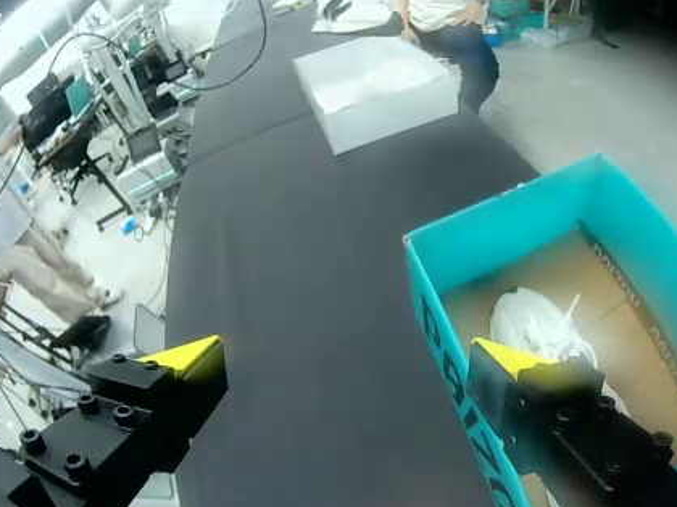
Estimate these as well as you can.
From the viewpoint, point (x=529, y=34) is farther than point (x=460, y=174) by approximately 67.9 in.
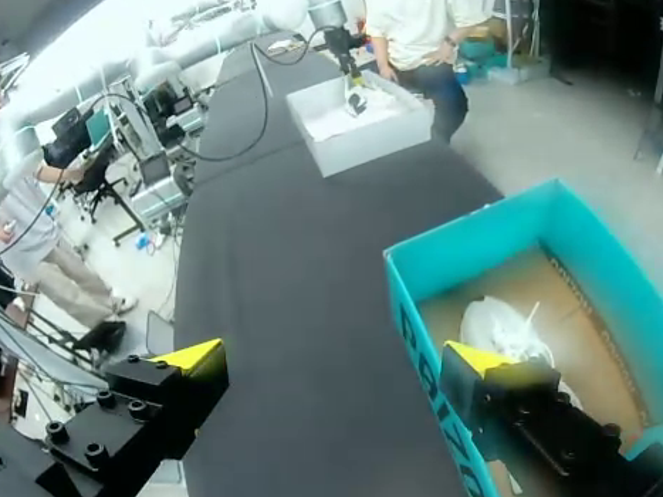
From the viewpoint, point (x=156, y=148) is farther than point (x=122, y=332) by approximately 35.9 in.
